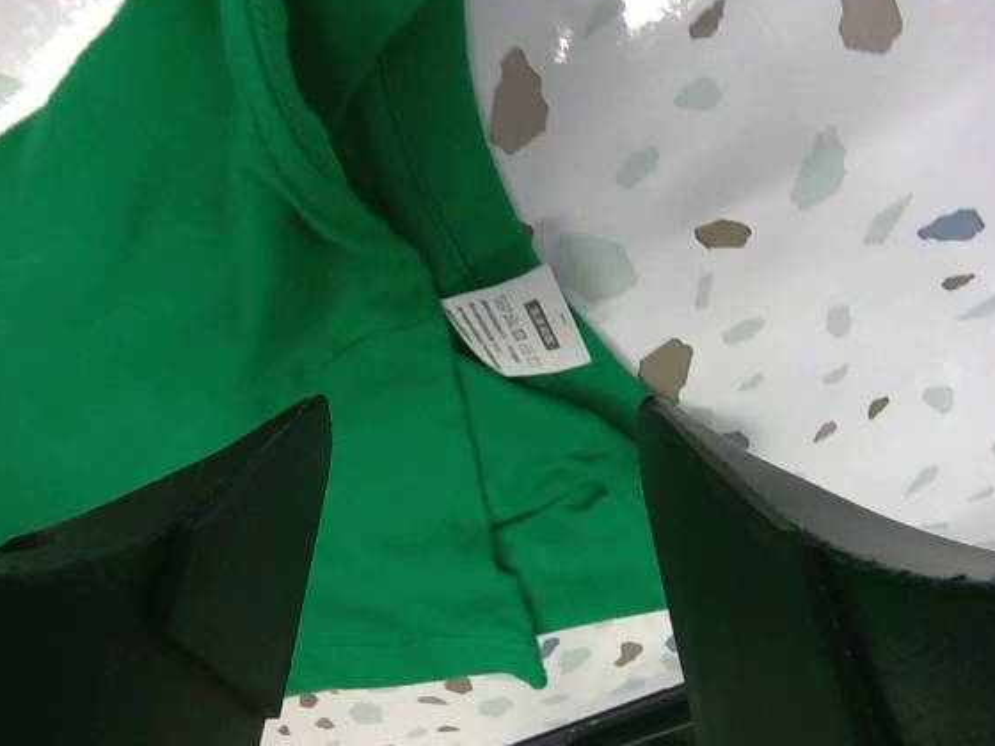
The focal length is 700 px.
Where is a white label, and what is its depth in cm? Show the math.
Position in the image: (516, 320)
Edges: (469, 348), (569, 312)
Span in the image = √((569 − 469)² + (348 − 312)²) = 106 px
Physical span ≈ 2.9 cm
Depth = focal length × physical span ÷ span in the image = 700 × 2.9 ÷ 106 = 19.2 cm
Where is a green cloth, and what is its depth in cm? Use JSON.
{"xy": [119, 320], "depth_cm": 17.2}
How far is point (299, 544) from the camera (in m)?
0.124
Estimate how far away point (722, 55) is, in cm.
14.6
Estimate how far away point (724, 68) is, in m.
0.148
